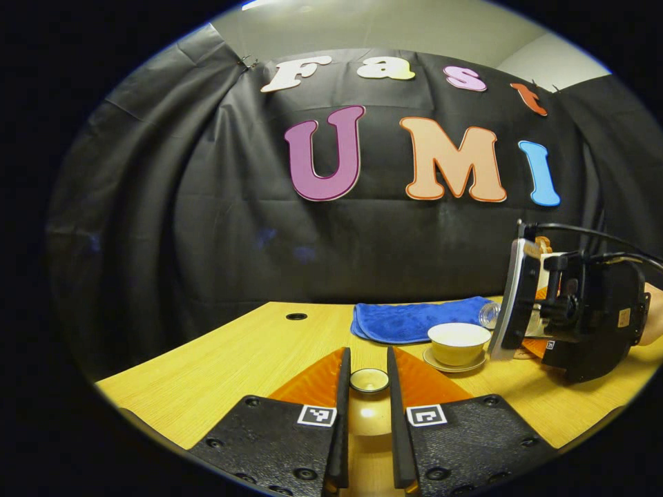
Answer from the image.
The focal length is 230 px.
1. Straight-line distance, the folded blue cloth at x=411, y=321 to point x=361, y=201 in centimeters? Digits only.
39.1
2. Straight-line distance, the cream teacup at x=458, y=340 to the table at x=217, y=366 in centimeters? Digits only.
33.1
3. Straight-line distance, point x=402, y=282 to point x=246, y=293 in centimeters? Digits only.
48.8
